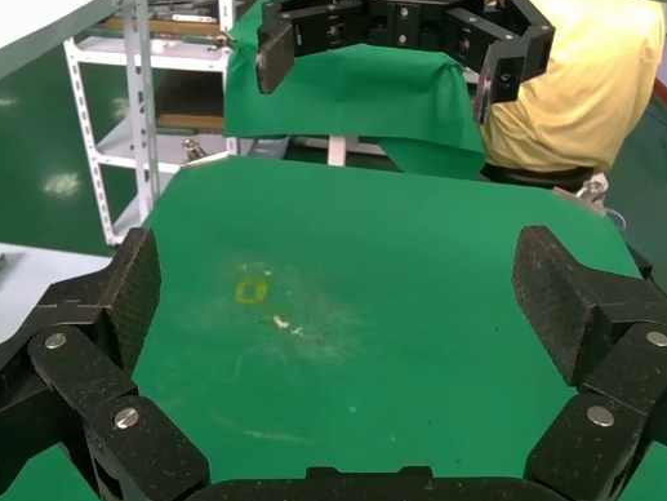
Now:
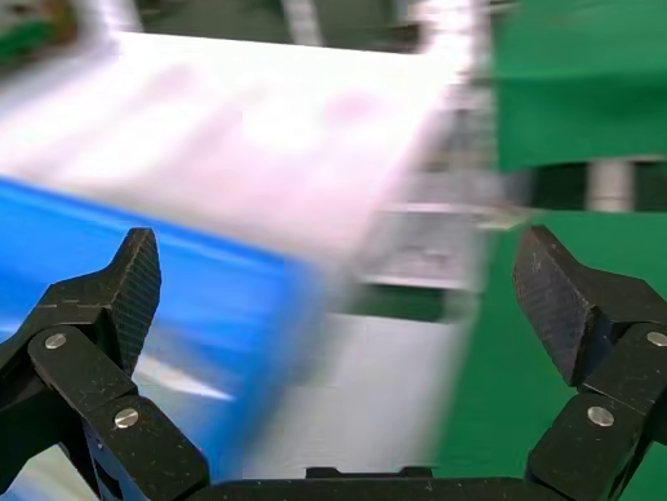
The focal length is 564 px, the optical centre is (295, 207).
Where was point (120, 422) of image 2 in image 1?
on the gripper
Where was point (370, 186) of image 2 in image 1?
out of view
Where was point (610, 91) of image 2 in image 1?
[331, 71]
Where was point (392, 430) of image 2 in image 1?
hidden
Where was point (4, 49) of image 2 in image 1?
out of view
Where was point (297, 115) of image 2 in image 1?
out of view
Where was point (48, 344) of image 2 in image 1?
on the gripper
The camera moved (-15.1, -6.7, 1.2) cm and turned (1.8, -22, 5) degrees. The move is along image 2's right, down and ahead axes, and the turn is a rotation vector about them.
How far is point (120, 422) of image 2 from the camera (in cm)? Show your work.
In image 1: it moves with the camera, so can't triangulate
Estimated depth: about 8.8 cm
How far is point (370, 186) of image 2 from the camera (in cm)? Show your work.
In image 1: out of view, so can't triangulate
Estimated depth: about 45.0 cm
